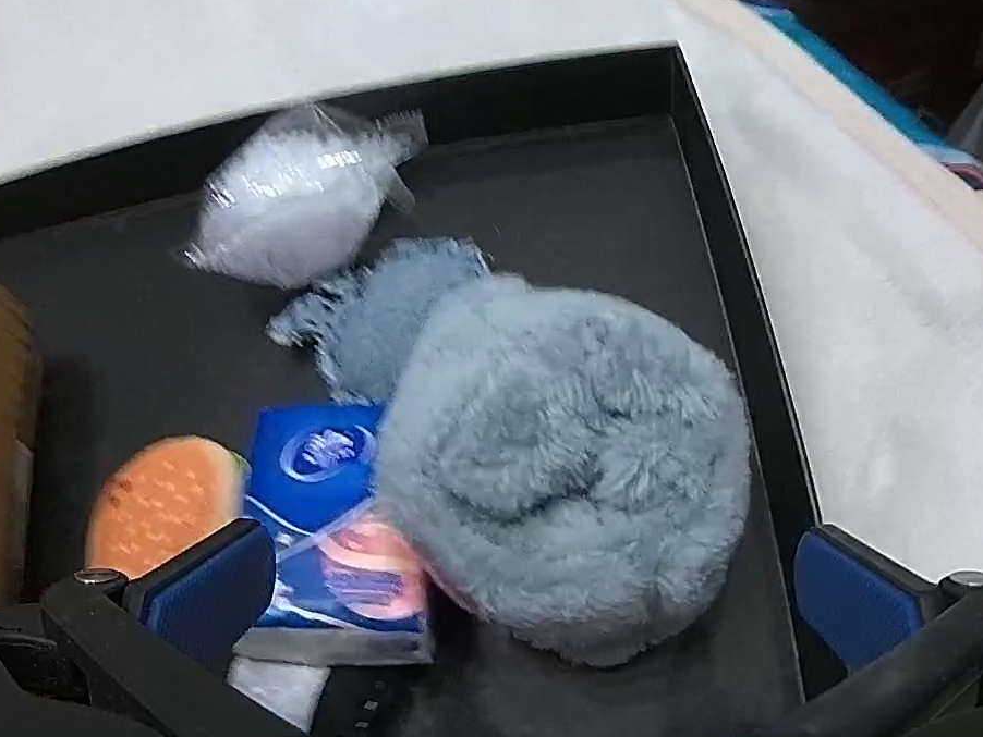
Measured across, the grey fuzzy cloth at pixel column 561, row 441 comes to 77 mm.
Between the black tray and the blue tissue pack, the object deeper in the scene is the black tray.
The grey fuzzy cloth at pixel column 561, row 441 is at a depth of 156 mm.
